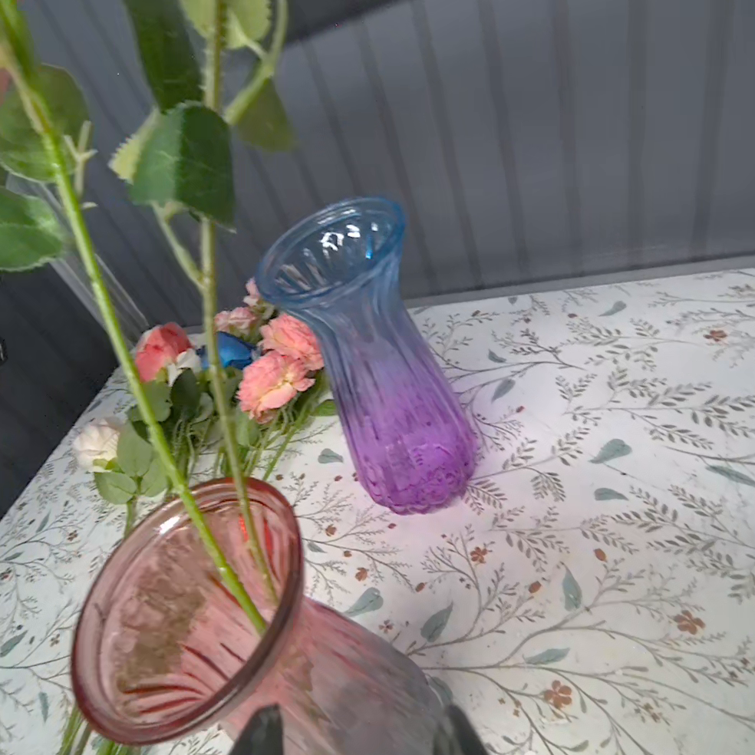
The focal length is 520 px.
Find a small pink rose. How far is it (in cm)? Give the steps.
Position in the image: (275, 377)
Edges: (242, 408), (297, 361)
Span in the image = √((297 − 242)² + (408 − 361)²) = 72 px
Physical span ≈ 7.1 cm
Depth = focal length × physical span ÷ span in the image = 520 × 7.1 ÷ 72 = 51.3 cm
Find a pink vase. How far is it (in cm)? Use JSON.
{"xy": [178, 668], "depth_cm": 22.1}
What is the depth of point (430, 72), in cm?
48.3
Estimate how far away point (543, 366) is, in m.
0.493
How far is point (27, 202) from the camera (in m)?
0.189
